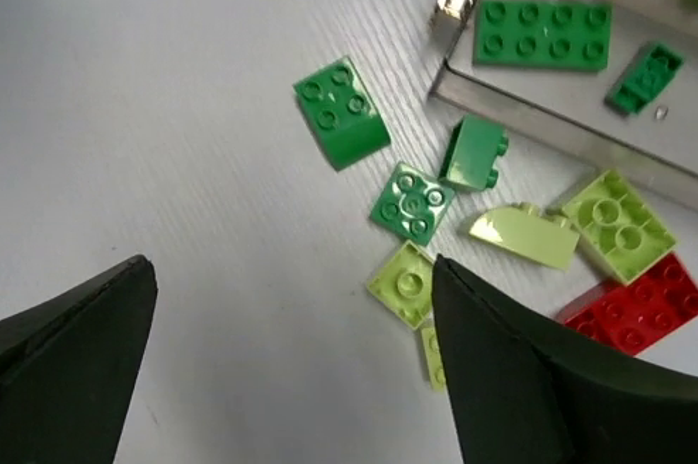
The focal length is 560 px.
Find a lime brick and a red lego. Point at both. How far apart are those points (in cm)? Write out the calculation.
Lime brick: at (402, 285), depth ≈ 27.2 cm
Red lego: at (625, 319), depth ≈ 26.0 cm
Offset in the image plane ≈ 10.5 cm
Depth offset = 27.2 - 26.0 = 1.2 cm
Straight-line distance = sqrt(offset in the image plane^2 + depth offset^2) = sqrt(10.5^2 + 1.2^2) = 10.6 cm
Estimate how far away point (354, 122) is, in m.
0.27
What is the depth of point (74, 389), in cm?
10.0
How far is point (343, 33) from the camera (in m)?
0.29
